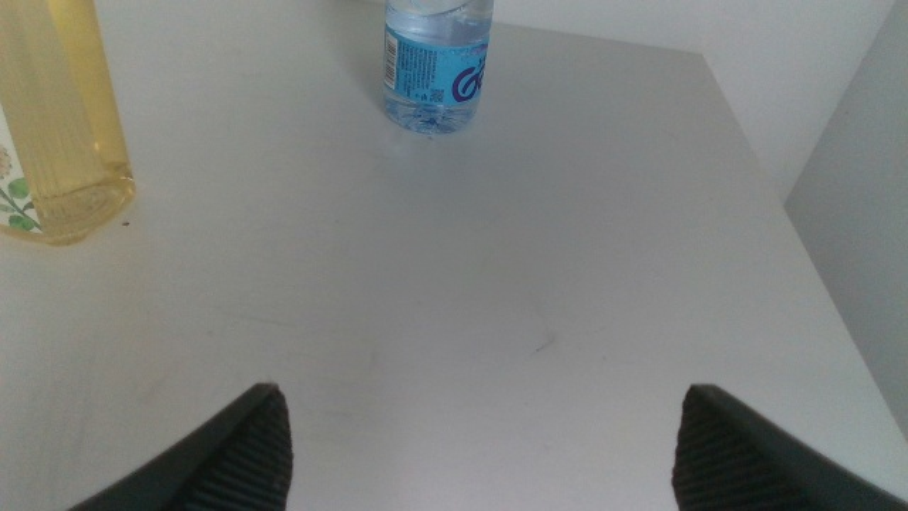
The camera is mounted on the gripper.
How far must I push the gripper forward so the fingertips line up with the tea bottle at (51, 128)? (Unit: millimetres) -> 180 millimetres
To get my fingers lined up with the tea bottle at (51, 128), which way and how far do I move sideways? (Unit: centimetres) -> 18.2 centimetres to the left
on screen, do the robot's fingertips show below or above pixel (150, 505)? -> above
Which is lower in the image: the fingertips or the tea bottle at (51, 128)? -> the fingertips
